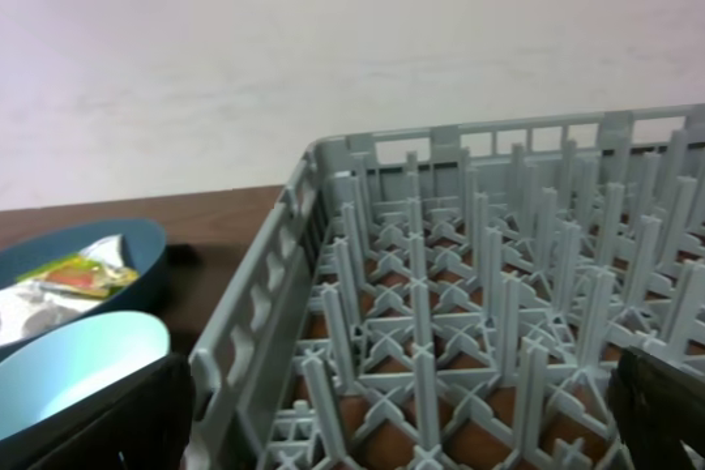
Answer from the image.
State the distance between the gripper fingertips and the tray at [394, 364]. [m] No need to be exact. Approximately 0.22 m
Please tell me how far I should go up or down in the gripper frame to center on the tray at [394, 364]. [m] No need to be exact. 0.14 m down
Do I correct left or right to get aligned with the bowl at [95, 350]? Left
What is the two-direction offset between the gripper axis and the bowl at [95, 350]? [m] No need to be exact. 0.22 m to the left / 0.14 m down
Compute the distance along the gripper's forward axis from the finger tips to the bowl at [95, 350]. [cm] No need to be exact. Approximately 17 cm
